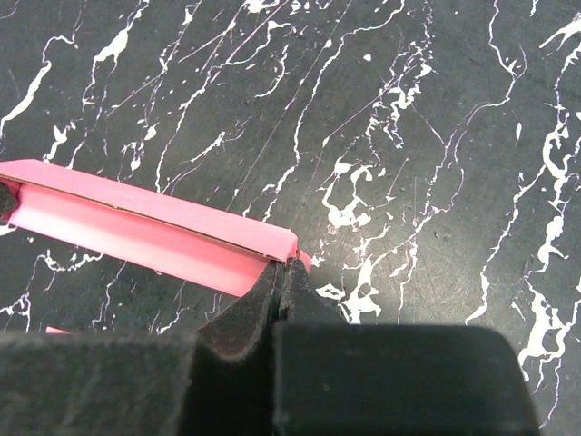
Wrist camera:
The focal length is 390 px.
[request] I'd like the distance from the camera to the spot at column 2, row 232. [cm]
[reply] 25.8
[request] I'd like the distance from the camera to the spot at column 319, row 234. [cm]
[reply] 23.4
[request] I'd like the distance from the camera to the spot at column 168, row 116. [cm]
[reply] 25.7
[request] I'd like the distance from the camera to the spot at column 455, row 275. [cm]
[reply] 22.2
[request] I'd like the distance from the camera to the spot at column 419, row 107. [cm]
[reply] 23.9
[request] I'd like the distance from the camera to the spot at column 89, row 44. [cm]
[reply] 27.1
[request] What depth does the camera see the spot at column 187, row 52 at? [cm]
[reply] 26.2
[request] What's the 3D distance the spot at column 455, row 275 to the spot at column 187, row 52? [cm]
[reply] 22.0
